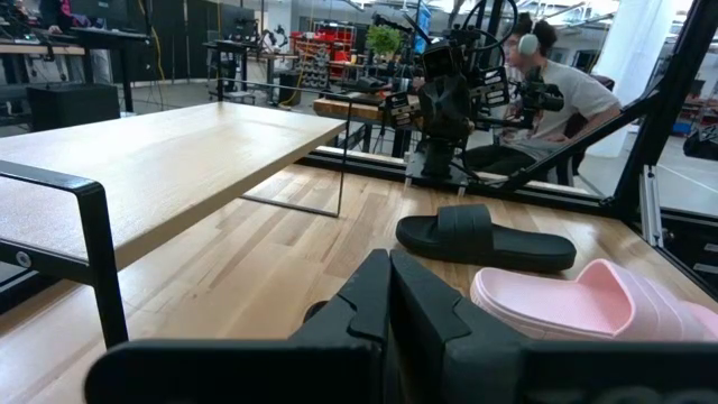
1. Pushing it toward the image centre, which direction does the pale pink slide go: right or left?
Left
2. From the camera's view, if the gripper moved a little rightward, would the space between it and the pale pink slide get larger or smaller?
Smaller
